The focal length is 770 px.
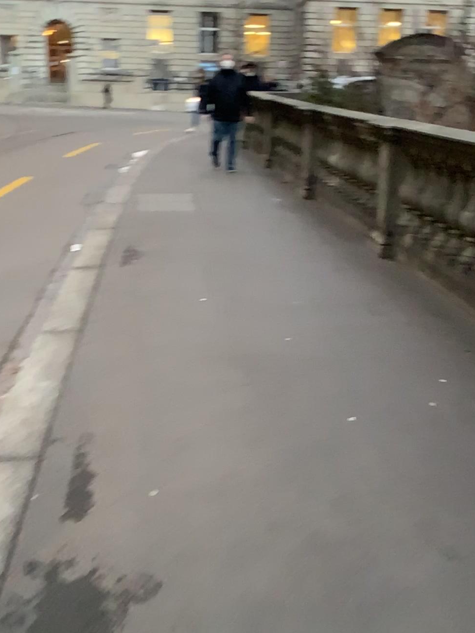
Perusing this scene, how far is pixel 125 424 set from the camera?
3314mm

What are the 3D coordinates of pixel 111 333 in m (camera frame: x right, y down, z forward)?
(-0.72, 0.09, 4.39)

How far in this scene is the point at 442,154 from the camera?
16.0 feet

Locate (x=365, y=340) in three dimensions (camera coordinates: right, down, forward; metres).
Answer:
(0.71, 0.13, 4.24)

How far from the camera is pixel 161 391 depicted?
3.64 meters

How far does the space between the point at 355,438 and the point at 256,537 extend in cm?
81

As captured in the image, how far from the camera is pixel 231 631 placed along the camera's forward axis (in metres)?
2.09

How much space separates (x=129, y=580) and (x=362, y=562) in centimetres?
71

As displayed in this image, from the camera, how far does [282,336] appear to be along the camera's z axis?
4.32 meters

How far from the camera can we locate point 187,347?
417 cm

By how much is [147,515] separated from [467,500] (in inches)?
44.0

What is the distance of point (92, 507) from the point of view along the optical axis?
268 centimetres

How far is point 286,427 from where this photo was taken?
10.7 ft

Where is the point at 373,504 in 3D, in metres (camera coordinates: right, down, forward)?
(0.47, 0.65, 2.69)

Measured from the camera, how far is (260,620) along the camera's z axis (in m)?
2.13
